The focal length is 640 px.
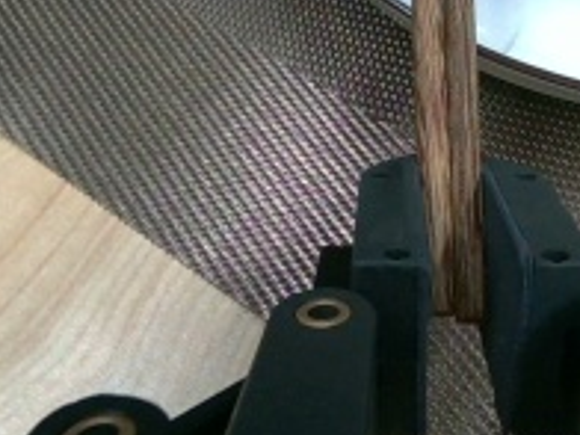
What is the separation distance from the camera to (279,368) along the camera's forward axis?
0.212 feet

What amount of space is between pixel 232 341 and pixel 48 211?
0.164ft

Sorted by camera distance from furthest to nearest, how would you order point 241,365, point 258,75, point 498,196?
point 258,75, point 241,365, point 498,196

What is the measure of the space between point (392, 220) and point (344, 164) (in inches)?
2.19

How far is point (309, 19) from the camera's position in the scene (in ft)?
0.510

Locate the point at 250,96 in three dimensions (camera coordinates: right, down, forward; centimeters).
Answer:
(-0.9, -2.8, 15.0)

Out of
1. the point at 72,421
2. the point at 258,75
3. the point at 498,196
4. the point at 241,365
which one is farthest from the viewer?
the point at 258,75

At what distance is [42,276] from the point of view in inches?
5.54

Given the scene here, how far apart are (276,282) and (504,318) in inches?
2.34

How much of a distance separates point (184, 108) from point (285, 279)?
48 millimetres

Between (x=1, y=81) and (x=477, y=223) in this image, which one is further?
(x=1, y=81)

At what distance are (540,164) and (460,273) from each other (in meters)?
0.052

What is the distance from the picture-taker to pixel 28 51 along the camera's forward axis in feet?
0.532

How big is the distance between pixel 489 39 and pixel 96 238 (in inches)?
3.70

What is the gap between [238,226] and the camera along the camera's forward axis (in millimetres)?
139

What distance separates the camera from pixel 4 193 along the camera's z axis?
0.149 metres

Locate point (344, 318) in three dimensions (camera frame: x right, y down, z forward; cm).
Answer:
(0.6, 1.1, 7.2)

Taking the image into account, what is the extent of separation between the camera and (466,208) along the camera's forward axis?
0.096 metres

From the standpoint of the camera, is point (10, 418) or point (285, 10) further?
point (285, 10)

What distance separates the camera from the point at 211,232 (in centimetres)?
13.9

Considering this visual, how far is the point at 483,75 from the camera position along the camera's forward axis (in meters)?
0.144

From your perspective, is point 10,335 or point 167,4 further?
point 167,4

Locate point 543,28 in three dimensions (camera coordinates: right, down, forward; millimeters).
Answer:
(57, -43, 137)
